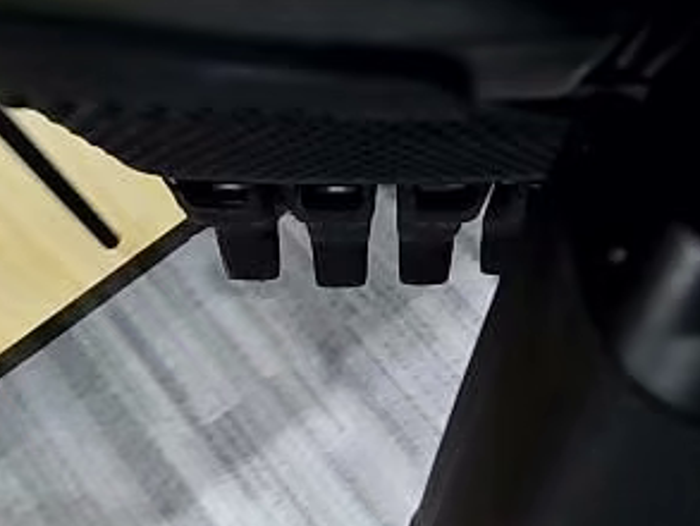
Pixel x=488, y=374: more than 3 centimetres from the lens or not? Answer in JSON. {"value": true}
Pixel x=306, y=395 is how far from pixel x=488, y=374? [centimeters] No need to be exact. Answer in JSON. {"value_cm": 66}
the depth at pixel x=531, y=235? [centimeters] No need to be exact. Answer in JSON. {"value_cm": 7}
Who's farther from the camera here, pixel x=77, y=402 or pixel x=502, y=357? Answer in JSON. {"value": "pixel x=77, y=402"}
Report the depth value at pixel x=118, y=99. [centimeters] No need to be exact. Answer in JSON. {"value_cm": 7}
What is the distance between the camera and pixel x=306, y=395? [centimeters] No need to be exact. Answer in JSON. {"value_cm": 72}
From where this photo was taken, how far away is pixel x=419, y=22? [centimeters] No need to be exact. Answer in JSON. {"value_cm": 6}
